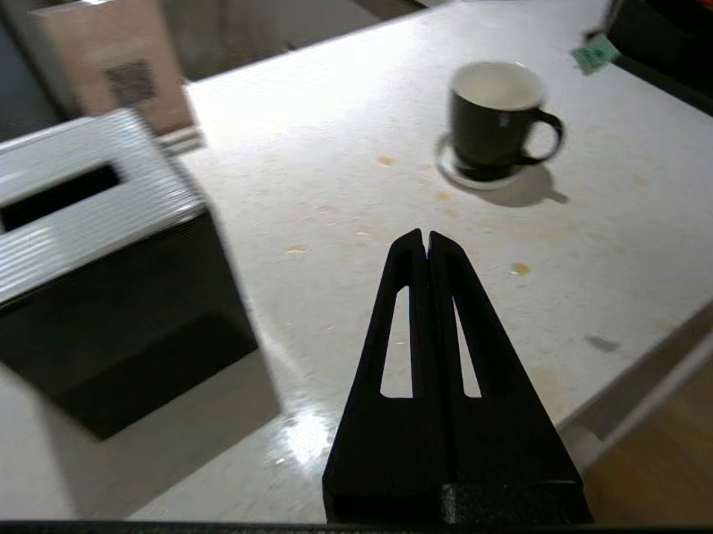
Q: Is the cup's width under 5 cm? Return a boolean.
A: false
